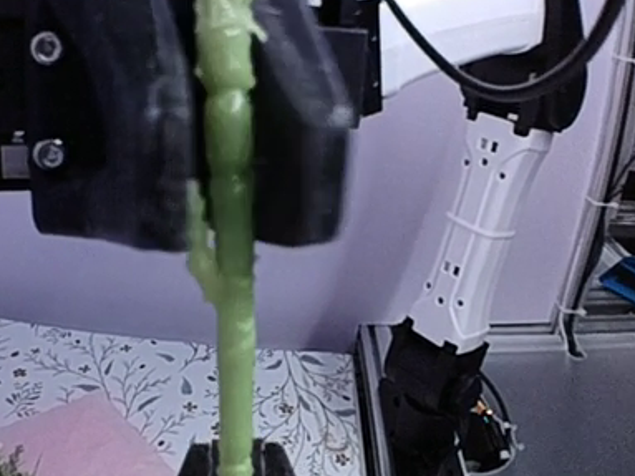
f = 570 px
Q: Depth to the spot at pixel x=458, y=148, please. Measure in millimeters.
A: 659 mm
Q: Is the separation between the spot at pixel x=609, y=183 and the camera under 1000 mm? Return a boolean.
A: True
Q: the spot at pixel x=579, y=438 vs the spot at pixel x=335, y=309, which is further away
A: The spot at pixel x=335, y=309
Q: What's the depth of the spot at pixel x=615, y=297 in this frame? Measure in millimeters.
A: 854 mm
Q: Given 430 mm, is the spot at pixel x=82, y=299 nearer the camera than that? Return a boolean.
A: False
